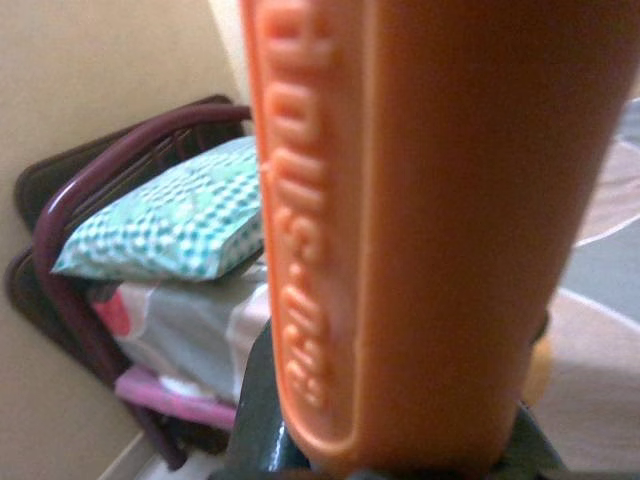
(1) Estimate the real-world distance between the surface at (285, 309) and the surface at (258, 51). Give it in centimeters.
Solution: Around 4 centimeters.
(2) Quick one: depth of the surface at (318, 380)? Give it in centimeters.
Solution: It's about 7 centimeters away.
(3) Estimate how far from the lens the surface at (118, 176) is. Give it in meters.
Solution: Around 0.91 meters.
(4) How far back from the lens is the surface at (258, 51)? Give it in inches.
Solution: Roughly 2 inches.
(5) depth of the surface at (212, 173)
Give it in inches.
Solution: Somewhere near 30 inches.
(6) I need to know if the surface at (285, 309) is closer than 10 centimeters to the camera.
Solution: Yes
